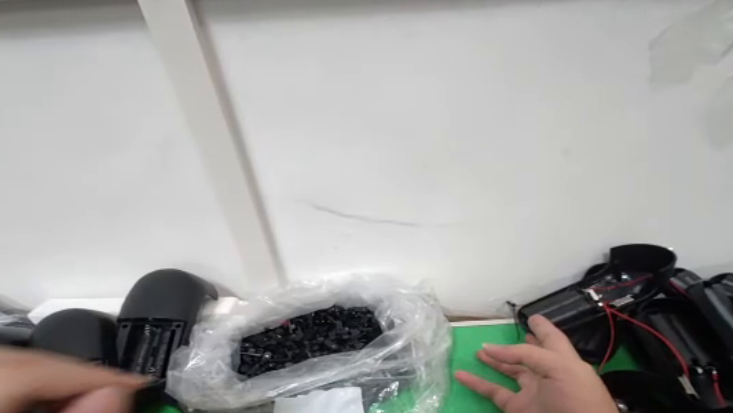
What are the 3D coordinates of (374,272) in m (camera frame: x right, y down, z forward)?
(0.008, 0.080, 0.403)

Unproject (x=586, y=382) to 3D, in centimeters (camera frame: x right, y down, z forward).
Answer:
(12.7, 12.7, 21.8)

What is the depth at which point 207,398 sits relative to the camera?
260 mm

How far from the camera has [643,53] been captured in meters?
0.323

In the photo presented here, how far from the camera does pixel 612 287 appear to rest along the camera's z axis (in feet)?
1.220

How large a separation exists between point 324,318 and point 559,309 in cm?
21.4

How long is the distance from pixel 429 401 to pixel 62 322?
0.954ft

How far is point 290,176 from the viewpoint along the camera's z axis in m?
0.350

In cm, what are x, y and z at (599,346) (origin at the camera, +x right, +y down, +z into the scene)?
(19.6, 14.9, 33.2)

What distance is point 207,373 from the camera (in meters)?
0.270

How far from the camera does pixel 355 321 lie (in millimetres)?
386

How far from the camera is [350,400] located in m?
0.287

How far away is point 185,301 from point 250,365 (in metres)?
0.085

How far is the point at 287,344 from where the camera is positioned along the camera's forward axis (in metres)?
0.353

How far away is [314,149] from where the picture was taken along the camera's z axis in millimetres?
339
